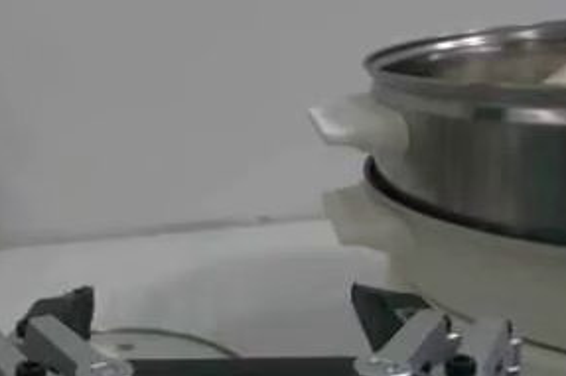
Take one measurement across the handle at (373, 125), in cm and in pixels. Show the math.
Real span ~ 5.3 cm
Opposite edges: (314, 125), (407, 125)
Span in pixels = 407 - 314 = 93 px
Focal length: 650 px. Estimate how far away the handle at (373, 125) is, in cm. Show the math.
Depth = focal length * real span / span in pixels = 650 * 5.3 / 93 = 37.0 cm
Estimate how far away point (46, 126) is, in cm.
75.7
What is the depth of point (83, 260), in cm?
71.4
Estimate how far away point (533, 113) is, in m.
0.278
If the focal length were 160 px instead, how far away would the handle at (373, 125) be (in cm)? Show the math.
Depth = focal length * real span / span in pixels = 160 * 5.3 / 93 = 9.1 cm
